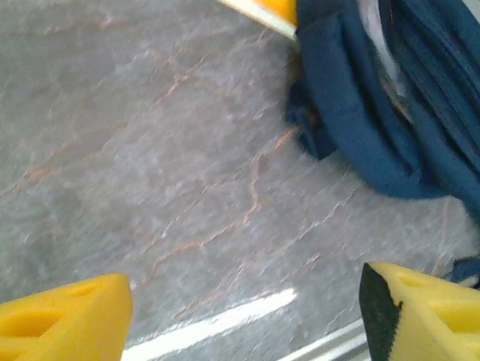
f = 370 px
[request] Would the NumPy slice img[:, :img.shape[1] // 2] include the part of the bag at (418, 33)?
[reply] No.
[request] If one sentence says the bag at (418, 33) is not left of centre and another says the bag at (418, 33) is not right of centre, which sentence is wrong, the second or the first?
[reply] The second.
